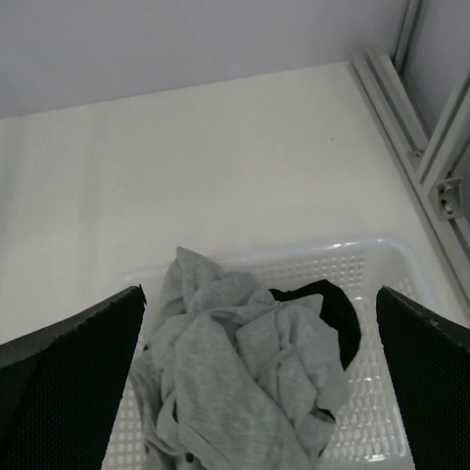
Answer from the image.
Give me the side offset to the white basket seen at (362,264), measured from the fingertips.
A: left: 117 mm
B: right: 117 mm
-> B
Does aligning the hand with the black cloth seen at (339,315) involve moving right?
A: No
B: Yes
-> B
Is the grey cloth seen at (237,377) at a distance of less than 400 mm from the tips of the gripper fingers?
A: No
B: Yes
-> B
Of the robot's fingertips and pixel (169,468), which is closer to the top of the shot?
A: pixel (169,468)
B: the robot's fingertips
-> B
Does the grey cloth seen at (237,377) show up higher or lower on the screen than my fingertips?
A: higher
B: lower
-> B
